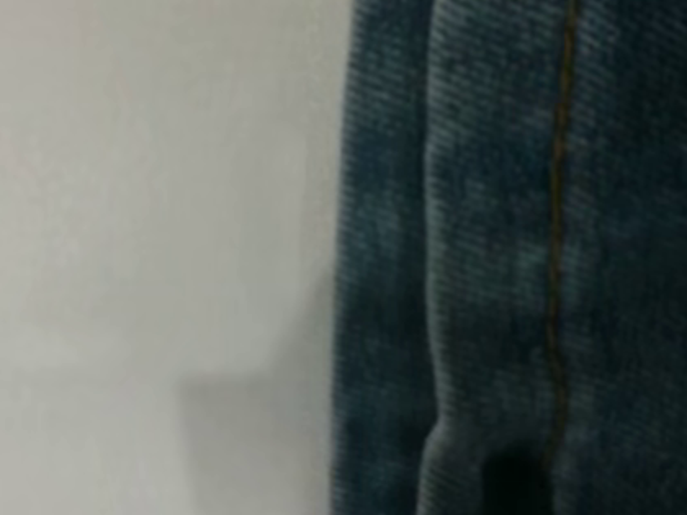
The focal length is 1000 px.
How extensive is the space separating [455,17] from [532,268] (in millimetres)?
31

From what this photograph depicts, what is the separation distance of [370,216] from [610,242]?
2.9 cm

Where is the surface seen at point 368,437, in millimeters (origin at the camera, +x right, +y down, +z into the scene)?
(3, 23, 128)

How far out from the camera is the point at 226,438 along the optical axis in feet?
0.420

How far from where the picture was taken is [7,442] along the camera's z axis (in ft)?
0.438

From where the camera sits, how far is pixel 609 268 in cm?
11.8

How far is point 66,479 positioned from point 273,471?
0.028 meters

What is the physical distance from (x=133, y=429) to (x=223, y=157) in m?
0.037

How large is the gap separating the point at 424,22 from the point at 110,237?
0.151ft

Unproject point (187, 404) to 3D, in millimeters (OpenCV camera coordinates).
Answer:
(-20, 19, 128)

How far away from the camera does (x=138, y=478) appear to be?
132mm

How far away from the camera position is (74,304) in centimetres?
12.7

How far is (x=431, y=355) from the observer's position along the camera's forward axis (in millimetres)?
125

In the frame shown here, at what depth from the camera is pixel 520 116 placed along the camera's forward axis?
0.117 meters

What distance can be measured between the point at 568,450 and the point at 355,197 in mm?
41

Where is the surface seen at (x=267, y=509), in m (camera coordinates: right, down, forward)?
(-0.010, 0.033, 0.130)

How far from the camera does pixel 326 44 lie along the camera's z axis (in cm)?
11.6

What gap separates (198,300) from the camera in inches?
4.92
